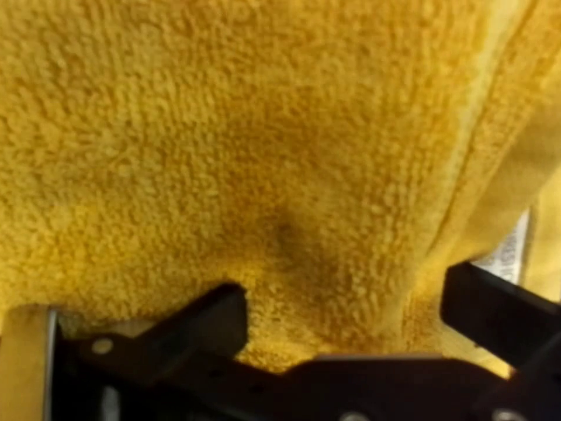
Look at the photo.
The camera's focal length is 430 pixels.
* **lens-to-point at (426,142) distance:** 10.3 centimetres
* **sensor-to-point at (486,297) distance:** 12.3 centimetres
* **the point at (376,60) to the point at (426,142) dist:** 2.3 centimetres
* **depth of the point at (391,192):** 10.8 centimetres
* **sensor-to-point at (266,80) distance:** 9.6 centimetres
